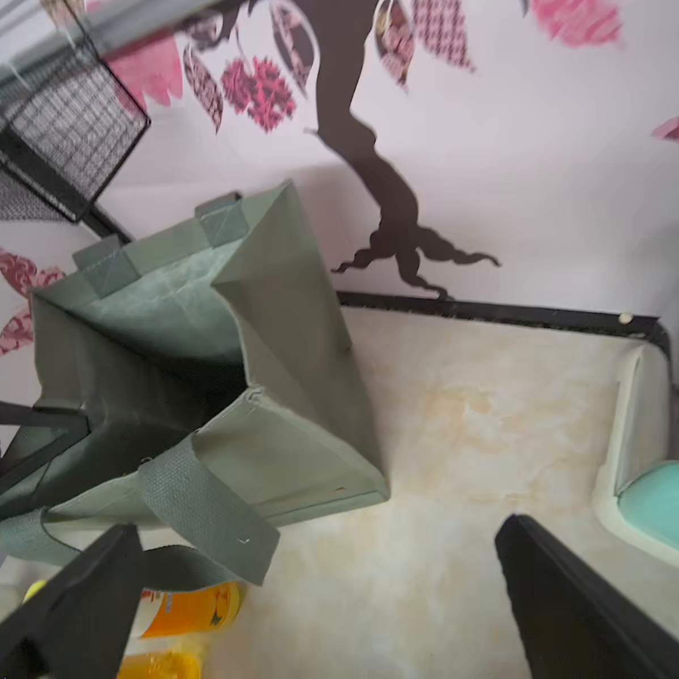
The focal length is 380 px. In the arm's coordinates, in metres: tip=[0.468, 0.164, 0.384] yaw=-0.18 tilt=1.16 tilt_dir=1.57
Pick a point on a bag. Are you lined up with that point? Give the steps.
Bag: at (194, 340)
Spot straight below the gripper: (469, 620)
Offset right in the image: about -0.233 m
Offset up in the image: about 0.237 m
Image right, in the arm's axes = (cos(yaw), sin(yaw)) = (cos(-0.18), sin(-0.18)) = (0.984, -0.179)
Image up, in the arm's axes = (-sin(yaw), cos(yaw)) = (0.179, 0.984)
Move = offset right * image right + offset up * image up = -0.233 * (0.984, -0.179) + 0.237 * (0.179, 0.984) = (-0.187, 0.275) m
New position = tip + move = (0.468, 0.164) + (-0.187, 0.275) = (0.281, 0.439) m
Distance to move = sqrt((-0.187)^2 + 0.275^2) = 0.333 m
Lined up (within 0.02 m)? 0.333 >= 0.02, so no
